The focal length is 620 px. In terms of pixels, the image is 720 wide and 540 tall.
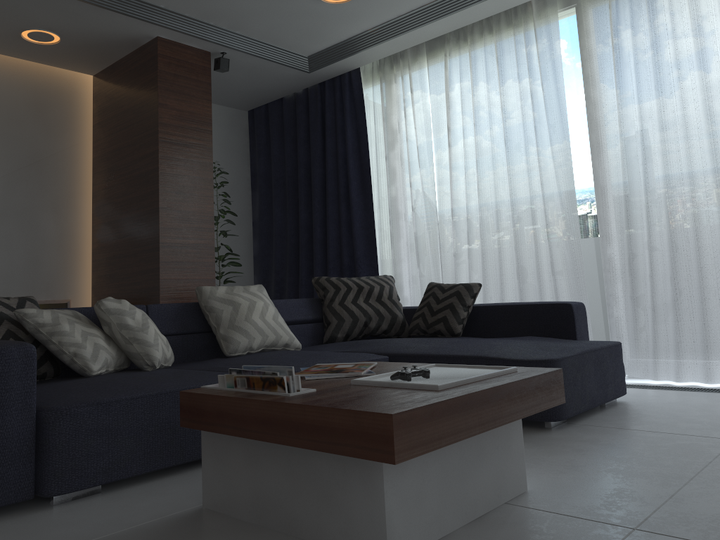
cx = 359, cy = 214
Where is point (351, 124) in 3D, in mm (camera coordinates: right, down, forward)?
(-71, -790, 5422)

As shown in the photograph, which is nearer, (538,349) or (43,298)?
(538,349)

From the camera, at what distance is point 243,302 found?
335cm

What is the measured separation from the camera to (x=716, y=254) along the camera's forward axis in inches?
138

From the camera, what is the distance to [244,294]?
135 inches

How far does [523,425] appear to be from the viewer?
2.70 meters

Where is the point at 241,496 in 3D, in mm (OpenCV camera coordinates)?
(-323, 768, 1695)

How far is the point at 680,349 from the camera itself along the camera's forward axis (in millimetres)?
3530

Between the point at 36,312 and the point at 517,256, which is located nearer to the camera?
the point at 36,312

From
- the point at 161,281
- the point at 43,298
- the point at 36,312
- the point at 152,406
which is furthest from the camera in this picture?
the point at 43,298

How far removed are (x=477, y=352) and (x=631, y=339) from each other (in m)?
1.40

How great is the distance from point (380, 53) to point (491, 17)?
0.94 m

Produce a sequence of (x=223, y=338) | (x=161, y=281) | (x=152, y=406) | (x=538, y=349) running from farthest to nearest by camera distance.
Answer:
(x=161, y=281) > (x=223, y=338) > (x=538, y=349) > (x=152, y=406)

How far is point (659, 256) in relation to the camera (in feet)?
12.1

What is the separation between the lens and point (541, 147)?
4234 mm

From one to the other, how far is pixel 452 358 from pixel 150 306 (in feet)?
5.07

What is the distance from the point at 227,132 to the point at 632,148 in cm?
383

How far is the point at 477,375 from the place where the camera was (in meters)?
1.77

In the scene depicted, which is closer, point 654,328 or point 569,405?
point 569,405

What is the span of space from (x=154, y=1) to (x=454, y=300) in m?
2.70

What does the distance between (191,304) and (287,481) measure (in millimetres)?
1937

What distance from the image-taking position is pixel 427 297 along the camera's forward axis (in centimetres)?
394

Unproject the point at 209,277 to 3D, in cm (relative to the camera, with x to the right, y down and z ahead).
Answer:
(-111, 46, 458)
